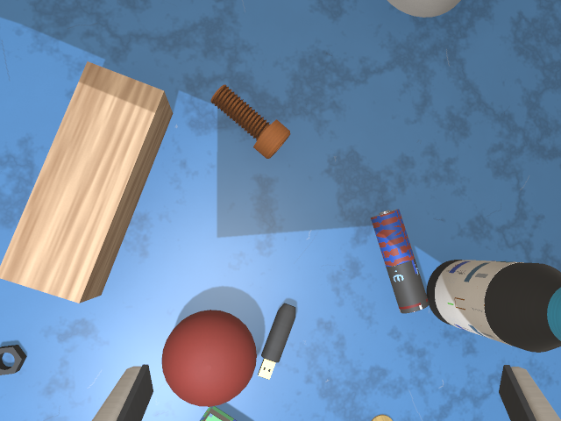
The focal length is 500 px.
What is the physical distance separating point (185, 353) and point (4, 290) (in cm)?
13.1

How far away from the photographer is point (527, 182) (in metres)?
0.375

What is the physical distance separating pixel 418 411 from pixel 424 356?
0.039 metres

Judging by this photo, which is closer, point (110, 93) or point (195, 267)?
point (110, 93)

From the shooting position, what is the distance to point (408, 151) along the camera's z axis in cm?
36.7

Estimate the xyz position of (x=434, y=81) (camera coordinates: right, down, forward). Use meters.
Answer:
(0.116, -0.097, 0.373)

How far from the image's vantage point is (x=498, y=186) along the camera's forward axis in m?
0.372

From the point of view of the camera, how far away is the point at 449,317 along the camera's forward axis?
33.1 cm

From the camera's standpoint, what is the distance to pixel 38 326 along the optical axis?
0.332 metres

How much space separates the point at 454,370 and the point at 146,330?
21.7 centimetres

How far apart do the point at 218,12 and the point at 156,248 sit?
17.0 centimetres

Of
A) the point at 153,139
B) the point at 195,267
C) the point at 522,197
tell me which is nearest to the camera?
the point at 153,139

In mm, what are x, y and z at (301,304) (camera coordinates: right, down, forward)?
(14, 65, 350)

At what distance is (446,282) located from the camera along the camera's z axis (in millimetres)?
330

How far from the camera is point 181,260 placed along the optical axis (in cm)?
34.4

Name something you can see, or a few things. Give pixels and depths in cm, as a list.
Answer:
- ball [209, 358]: 28.6 cm
- bottle [523, 305]: 24.9 cm
- bolt [252, 122]: 33.8 cm
- plug [277, 339]: 33.5 cm
- battery [400, 261]: 33.9 cm
- block [88, 187]: 29.2 cm

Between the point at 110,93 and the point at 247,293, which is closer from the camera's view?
the point at 110,93

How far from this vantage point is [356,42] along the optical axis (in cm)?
36.9
